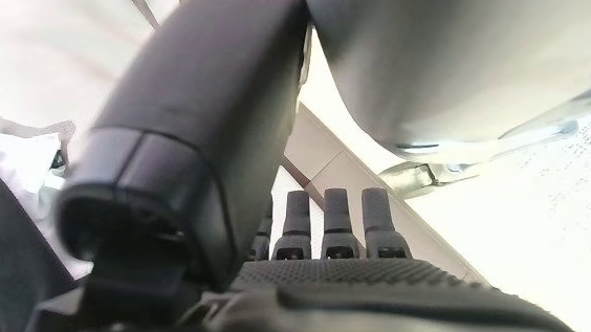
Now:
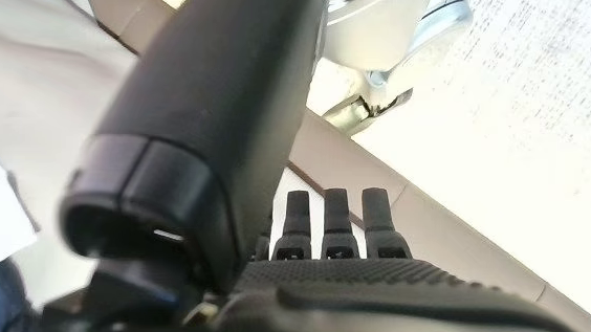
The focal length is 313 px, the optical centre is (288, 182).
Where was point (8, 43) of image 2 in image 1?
[101, 76]
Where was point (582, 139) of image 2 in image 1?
out of view
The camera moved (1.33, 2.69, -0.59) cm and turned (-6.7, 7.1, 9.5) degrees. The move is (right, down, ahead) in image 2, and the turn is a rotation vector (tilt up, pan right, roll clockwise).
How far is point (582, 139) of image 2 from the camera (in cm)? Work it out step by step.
Same point in image 1: out of view, so can't triangulate
Estimated depth: about 57.1 cm
